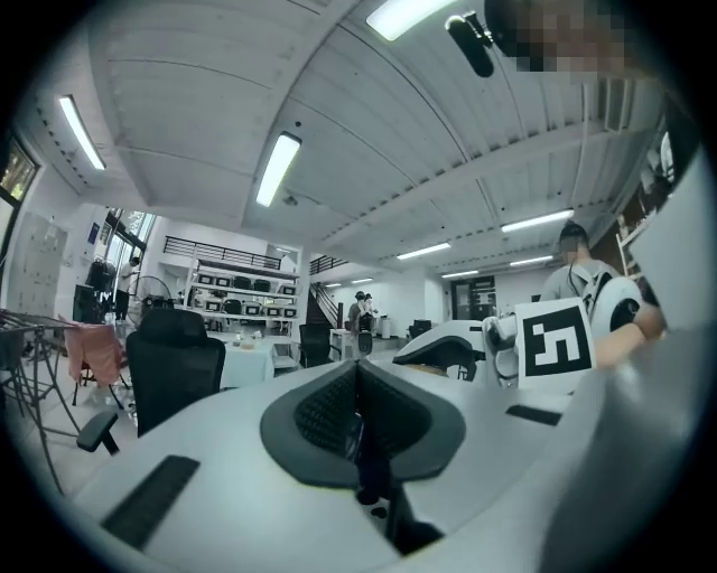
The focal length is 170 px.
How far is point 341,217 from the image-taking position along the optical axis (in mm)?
2959

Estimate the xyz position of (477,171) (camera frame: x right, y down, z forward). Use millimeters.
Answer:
(1363, -1222, 1476)

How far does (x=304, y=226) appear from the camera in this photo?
10.741ft

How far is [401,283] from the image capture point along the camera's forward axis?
5.194 meters

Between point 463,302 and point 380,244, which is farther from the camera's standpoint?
point 463,302

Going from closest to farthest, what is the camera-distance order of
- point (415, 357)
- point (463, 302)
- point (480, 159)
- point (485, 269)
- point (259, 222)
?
point (415, 357), point (480, 159), point (259, 222), point (485, 269), point (463, 302)

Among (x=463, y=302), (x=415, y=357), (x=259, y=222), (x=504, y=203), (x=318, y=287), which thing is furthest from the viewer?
(x=318, y=287)

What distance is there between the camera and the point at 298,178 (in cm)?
197.8

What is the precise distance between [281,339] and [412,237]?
3.381 metres

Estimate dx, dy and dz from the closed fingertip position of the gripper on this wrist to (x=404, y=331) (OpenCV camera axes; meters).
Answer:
(1.461, 1.552, 4.846)

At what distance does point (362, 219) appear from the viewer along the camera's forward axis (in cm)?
289.6

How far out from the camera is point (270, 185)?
1.600 m

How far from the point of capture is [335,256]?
4.148 meters

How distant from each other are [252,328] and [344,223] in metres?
5.649

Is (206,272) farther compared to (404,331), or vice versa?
(404,331)

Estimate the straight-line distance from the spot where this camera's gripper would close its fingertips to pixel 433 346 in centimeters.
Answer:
12.5

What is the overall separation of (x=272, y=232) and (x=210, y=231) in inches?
200.51

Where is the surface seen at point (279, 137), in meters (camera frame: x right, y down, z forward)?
(-0.628, -1.160, 1.057)

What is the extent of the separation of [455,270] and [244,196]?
18.125ft

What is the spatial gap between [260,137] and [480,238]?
4006 millimetres

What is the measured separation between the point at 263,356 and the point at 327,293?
499.2cm

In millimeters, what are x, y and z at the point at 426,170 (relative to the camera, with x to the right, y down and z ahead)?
(853, -1349, 1791)

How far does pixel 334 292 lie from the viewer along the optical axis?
6.626m

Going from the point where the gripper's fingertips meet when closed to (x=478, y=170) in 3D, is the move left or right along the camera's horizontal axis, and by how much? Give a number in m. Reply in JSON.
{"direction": "right", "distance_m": 1.362}

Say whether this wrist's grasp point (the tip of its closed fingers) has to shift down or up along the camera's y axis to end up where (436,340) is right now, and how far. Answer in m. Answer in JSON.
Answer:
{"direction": "down", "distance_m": 0.024}

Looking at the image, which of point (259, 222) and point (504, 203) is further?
point (259, 222)

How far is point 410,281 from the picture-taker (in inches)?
198.08
